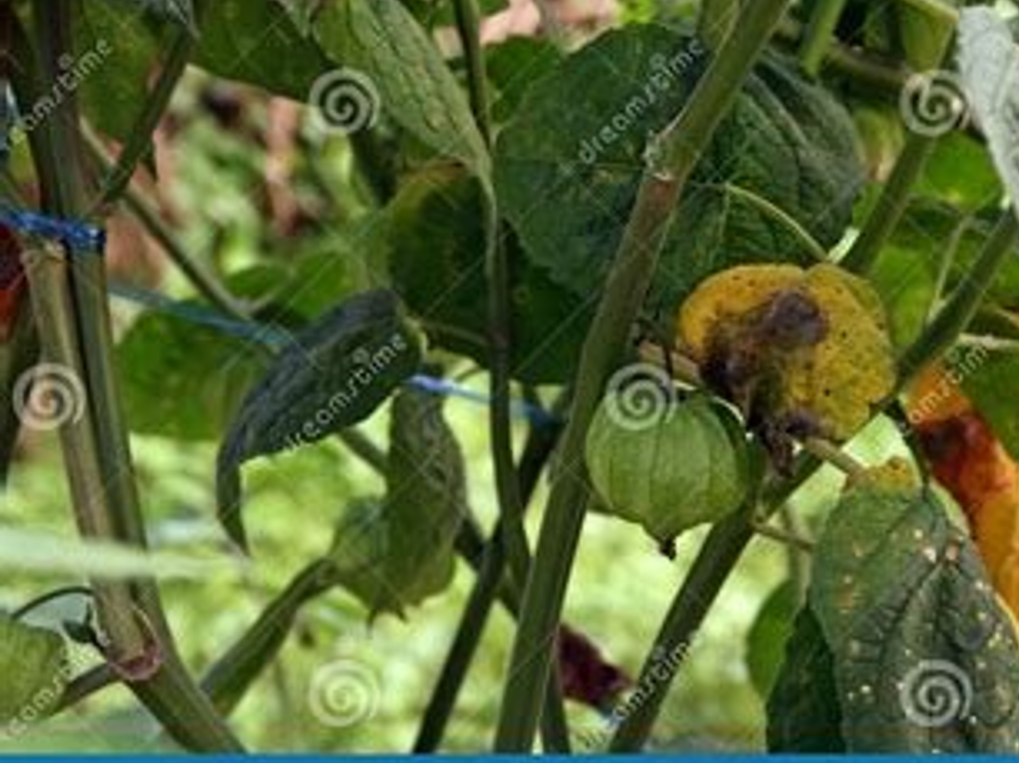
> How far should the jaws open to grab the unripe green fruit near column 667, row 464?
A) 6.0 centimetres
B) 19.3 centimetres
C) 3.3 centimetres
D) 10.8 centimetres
C
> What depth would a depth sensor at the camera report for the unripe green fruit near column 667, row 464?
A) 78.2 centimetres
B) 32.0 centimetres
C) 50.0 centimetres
A
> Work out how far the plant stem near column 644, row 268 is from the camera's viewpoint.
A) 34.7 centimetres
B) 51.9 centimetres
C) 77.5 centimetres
C
